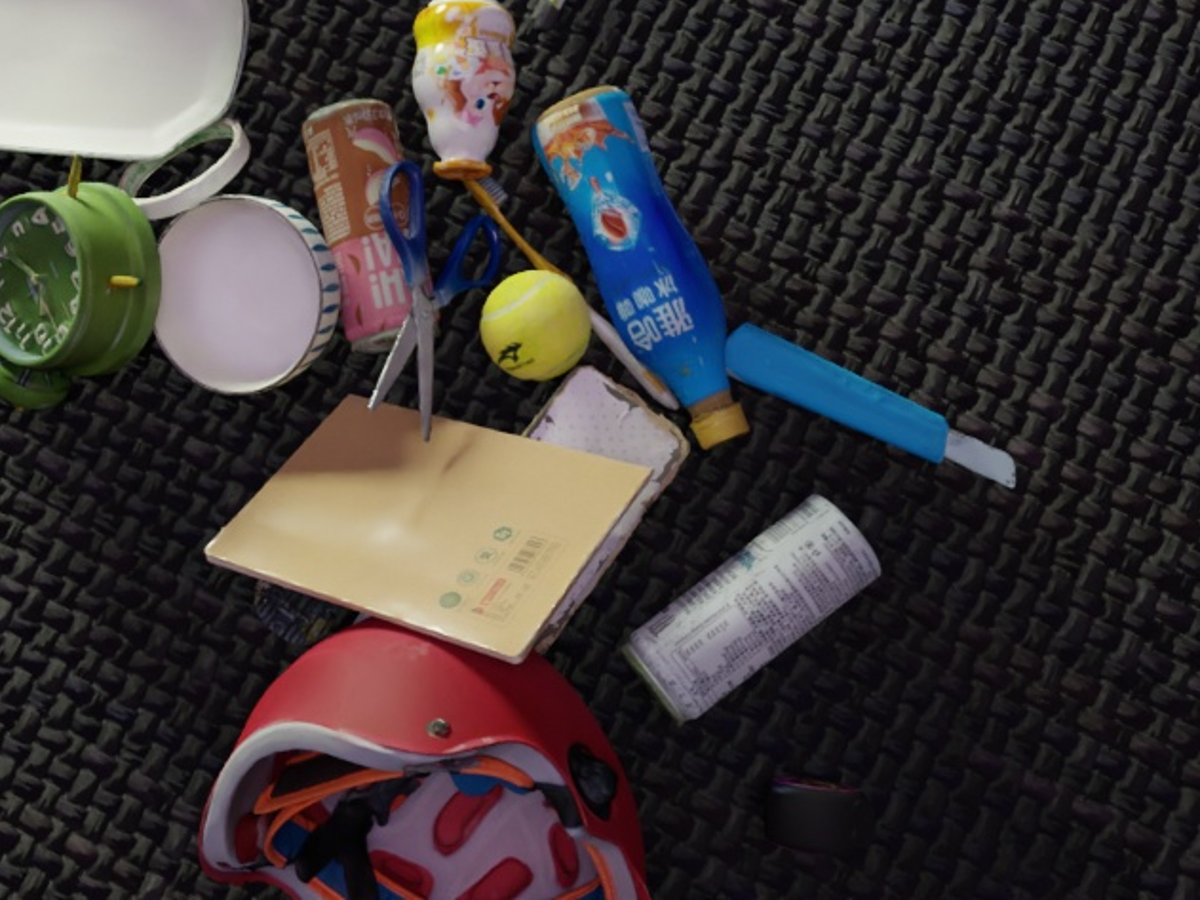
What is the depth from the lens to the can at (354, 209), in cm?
105.2
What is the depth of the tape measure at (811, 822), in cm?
96.3
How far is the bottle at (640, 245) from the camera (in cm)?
102.8
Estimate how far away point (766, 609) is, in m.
0.959
